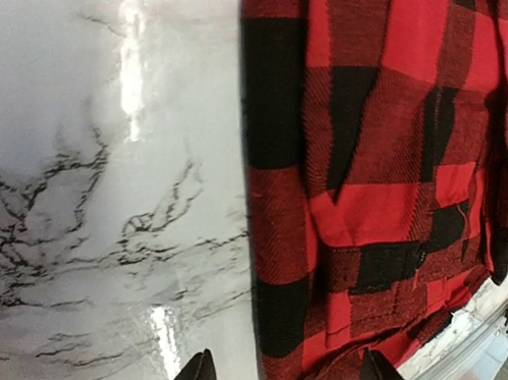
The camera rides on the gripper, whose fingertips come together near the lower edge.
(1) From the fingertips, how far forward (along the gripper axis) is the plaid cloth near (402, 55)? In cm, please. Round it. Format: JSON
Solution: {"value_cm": 4}
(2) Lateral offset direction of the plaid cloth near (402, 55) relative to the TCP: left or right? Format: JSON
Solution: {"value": "right"}
